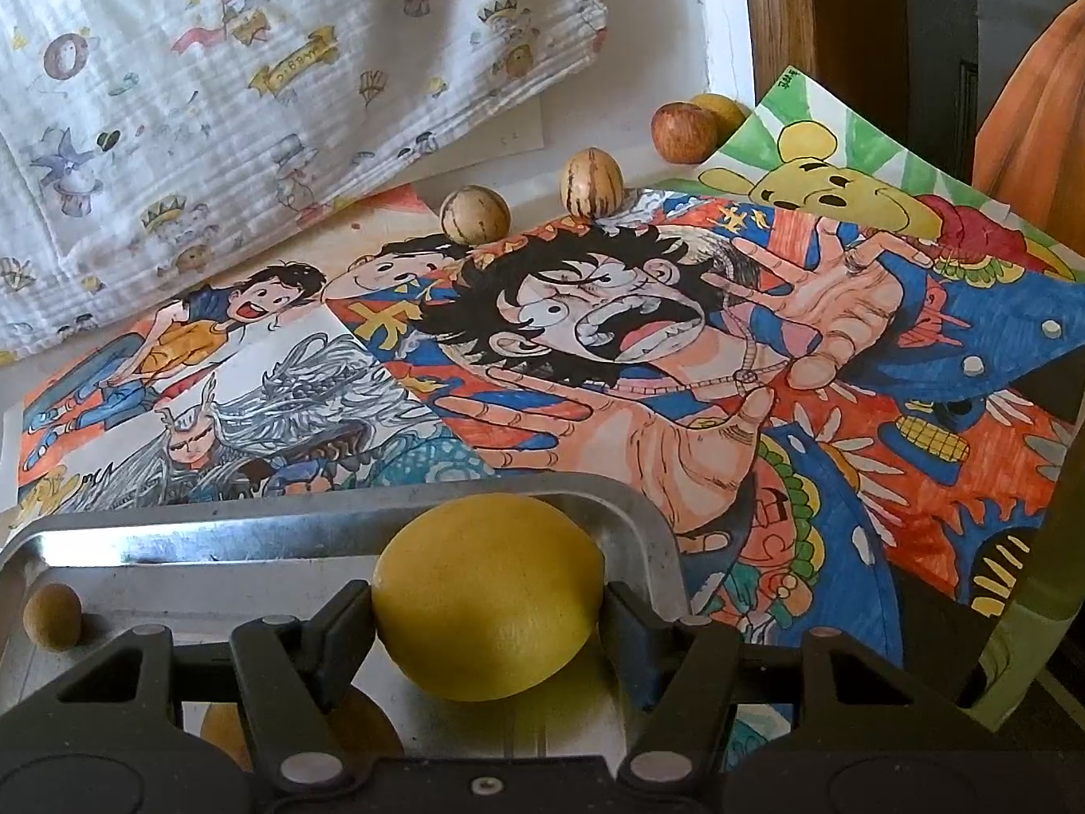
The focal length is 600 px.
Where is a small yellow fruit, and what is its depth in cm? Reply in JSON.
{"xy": [487, 591], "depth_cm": 11.9}
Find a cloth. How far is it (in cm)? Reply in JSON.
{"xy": [92, 106], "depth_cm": 29.6}
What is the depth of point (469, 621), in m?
0.118
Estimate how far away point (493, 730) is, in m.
0.155
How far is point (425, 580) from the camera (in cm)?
12.2
